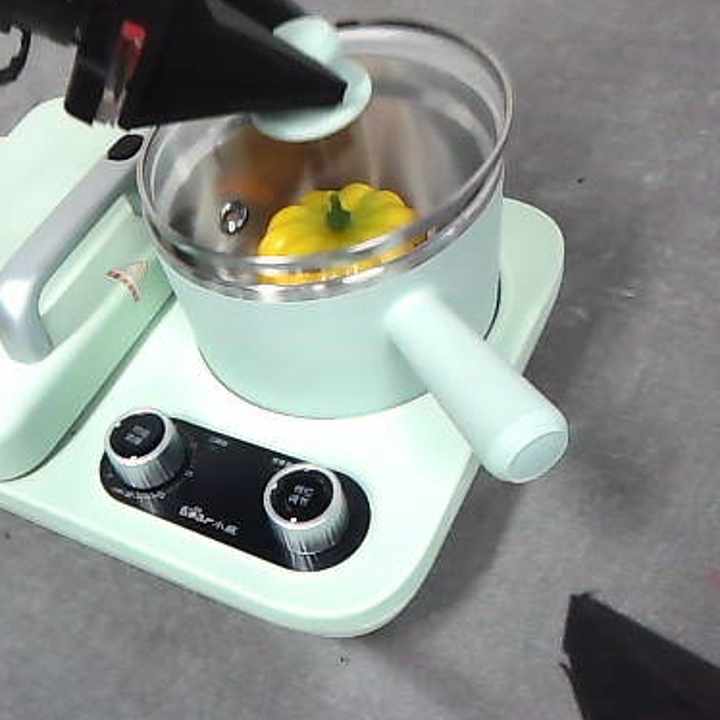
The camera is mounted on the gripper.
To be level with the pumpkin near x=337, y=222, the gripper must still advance 0.292 metres.
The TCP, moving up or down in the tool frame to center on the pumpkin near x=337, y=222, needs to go 0.013 metres up.
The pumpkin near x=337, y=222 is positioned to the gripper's right.
